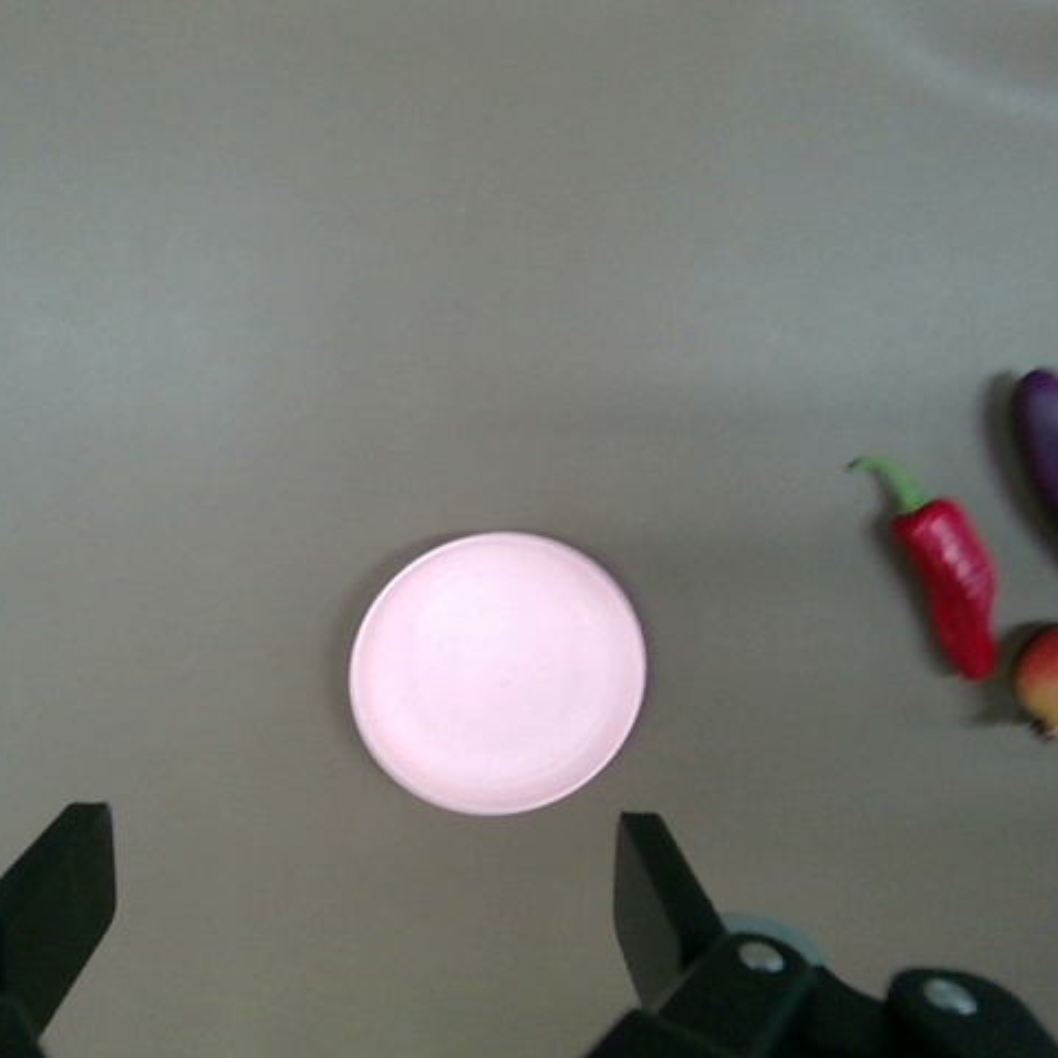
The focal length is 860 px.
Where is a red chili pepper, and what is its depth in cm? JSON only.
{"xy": [933, 530], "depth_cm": 55.6}
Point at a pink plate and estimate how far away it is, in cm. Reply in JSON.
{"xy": [497, 671], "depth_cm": 59.8}
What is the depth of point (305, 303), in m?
0.556
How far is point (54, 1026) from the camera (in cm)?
65.0
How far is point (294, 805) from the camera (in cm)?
62.1
